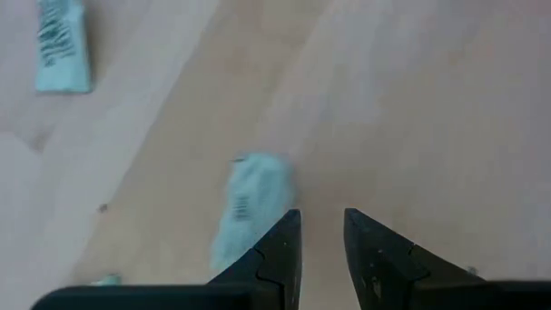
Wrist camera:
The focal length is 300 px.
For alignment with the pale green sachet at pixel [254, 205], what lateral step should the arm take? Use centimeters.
2.8 centimeters left
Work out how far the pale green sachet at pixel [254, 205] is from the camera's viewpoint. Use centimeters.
13.4 centimeters
